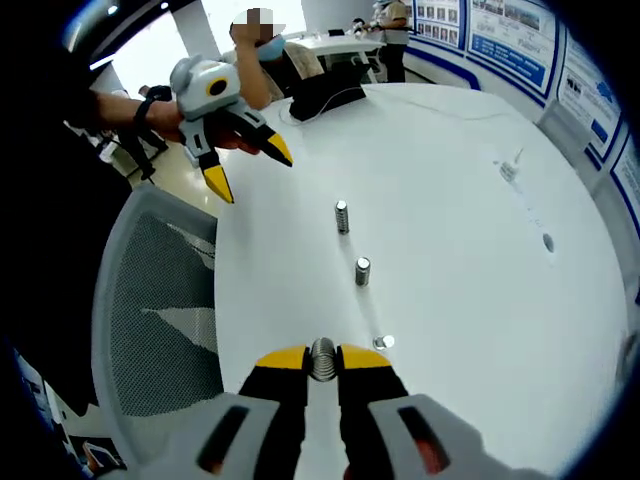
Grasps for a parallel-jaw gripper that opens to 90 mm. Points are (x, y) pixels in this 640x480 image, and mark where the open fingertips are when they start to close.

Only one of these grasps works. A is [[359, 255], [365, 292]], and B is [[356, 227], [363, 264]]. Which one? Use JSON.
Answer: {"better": "A", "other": "finger_hits_object"}

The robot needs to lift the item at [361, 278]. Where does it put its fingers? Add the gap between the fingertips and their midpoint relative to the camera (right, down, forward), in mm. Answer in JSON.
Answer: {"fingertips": [[347, 272], [378, 275]], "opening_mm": 36, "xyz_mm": [44, 29, 234]}

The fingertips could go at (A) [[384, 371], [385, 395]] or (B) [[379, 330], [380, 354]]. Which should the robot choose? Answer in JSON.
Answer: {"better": "B", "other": "misses"}

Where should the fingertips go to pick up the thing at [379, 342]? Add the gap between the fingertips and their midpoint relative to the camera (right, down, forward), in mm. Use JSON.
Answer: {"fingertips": [[384, 327], [385, 356]], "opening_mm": 34, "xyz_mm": [69, 107, 216]}

